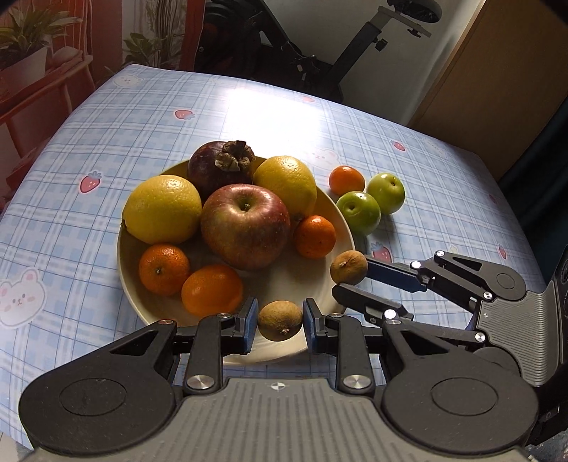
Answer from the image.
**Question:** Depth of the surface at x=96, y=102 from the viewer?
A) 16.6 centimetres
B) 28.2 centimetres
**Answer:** B)

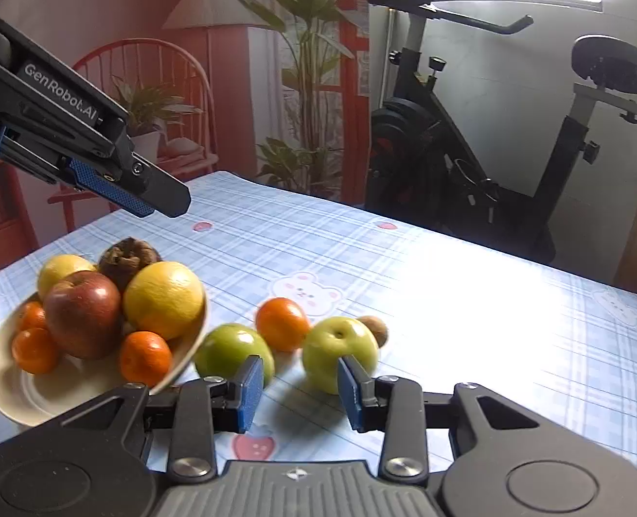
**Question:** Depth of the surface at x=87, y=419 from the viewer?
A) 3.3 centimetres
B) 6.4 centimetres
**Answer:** B)

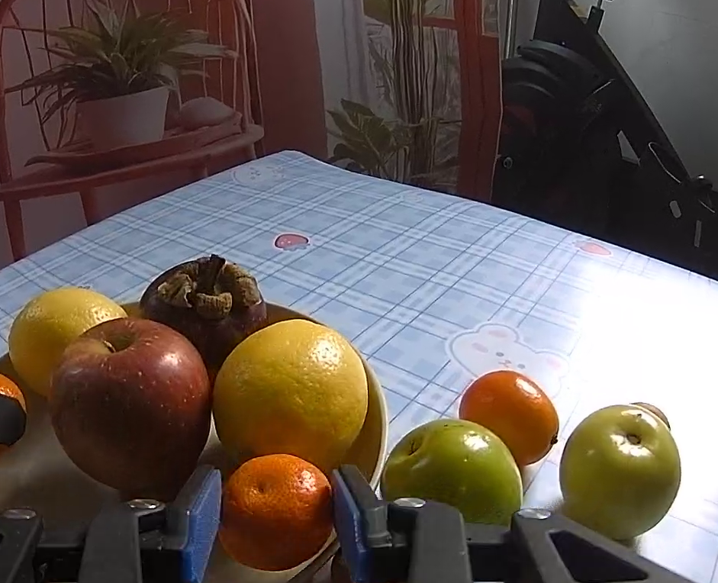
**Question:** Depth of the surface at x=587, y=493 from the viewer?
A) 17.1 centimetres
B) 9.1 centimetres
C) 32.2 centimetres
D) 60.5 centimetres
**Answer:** A)

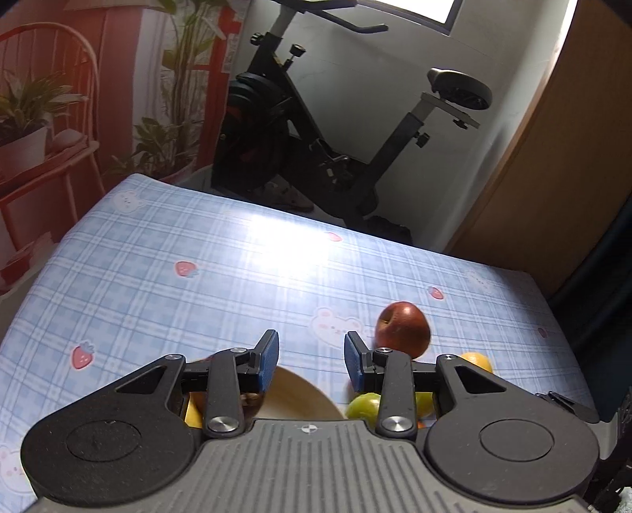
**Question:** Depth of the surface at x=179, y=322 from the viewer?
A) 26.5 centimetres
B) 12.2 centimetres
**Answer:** A)

